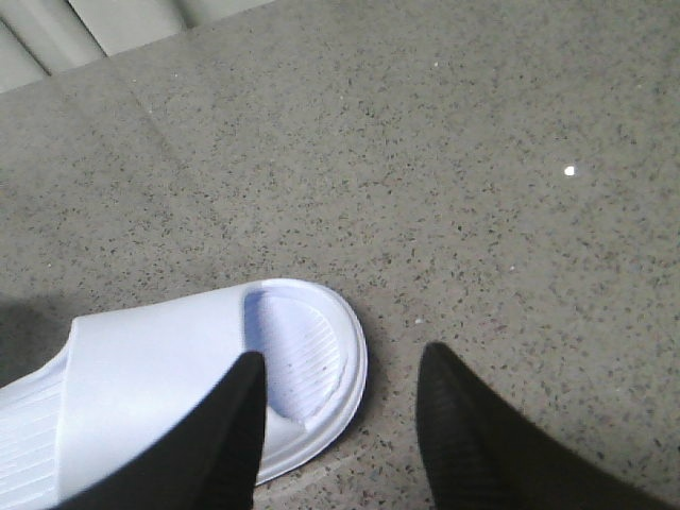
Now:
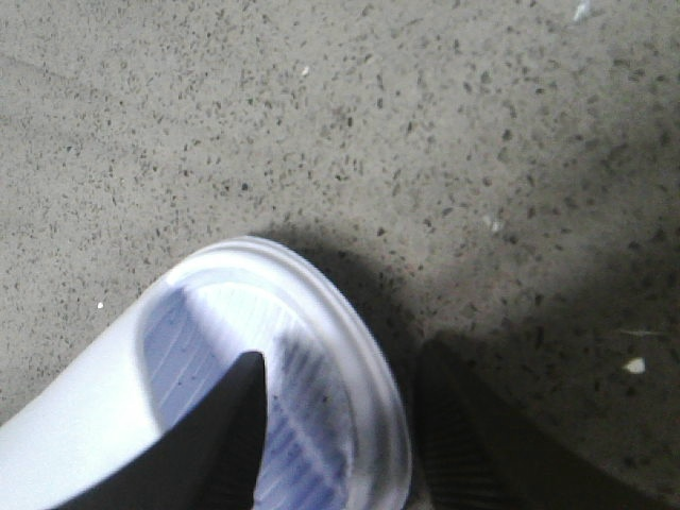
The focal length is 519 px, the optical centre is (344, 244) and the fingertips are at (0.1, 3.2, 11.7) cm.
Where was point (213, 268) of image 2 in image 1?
[290, 287]
